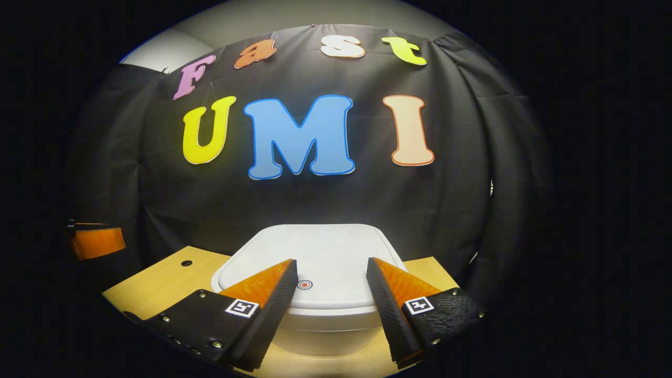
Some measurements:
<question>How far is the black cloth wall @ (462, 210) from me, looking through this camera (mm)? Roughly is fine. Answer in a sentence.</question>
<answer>The depth is 528 mm.</answer>
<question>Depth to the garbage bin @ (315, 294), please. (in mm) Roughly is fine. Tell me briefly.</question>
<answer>Somewhere near 124 mm.</answer>
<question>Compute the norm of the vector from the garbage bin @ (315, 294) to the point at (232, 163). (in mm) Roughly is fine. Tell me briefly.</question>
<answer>roughly 519 mm</answer>
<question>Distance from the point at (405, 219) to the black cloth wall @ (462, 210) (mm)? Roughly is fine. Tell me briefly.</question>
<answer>Best guess: 271 mm.</answer>
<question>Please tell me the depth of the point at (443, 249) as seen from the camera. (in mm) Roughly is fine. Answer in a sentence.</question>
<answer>That's 558 mm.</answer>
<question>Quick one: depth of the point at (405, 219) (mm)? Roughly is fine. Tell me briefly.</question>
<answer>Depth: 536 mm.</answer>
